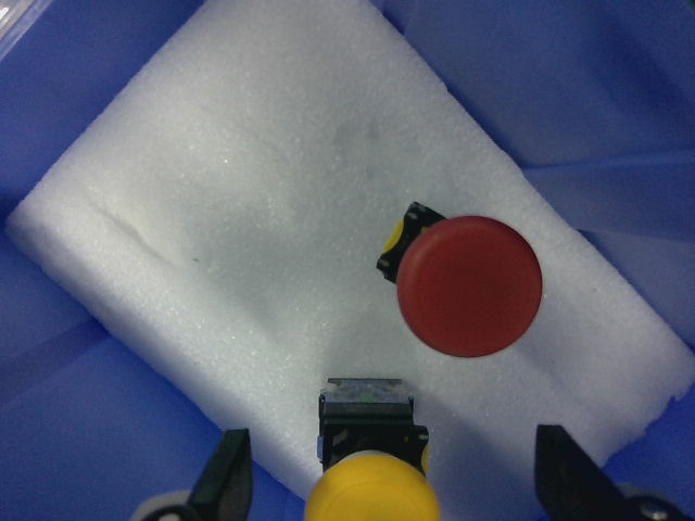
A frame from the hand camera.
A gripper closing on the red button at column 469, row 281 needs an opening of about 3.7 centimeters.
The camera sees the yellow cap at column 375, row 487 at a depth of 13.8 centimeters.
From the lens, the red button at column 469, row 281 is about 12.9 centimeters away.
